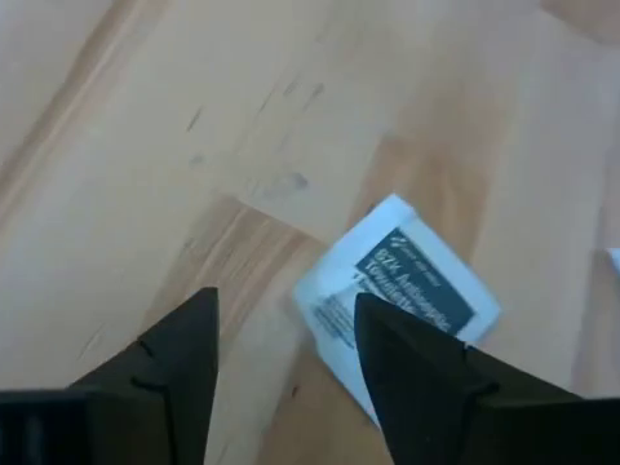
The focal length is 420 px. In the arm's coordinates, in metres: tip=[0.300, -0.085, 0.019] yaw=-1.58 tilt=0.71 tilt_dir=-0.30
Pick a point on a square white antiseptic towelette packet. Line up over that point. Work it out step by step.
Square white antiseptic towelette packet: at (389, 260)
Going straight down, the gripper lands at: (276, 316)
Offset right in the picture ≈ 0.036 m
Offset up in the picture ≈ 0.018 m
Picture right, in the arm's axes = (cos(yaw), sin(yaw)) = (cos(-1.58), sin(-1.58)) = (-0.009, -1.000)
Picture up, in the arm's axes = (-sin(yaw), cos(yaw)) = (1.000, -0.009)
Move = offset right · picture right + offset up · picture up = 0.036 · (-0.009, -1.000) + 0.018 · (1.000, -0.009) = (0.018, -0.036) m
Target = tip + move = (0.300, -0.085) + (0.018, -0.036) = (0.318, -0.121) m
Length of the move = √(0.018² + (-0.036)²) = 0.040 m
Lined up to begin with (within 0.02 m)? 0.040 ≥ 0.02, so no
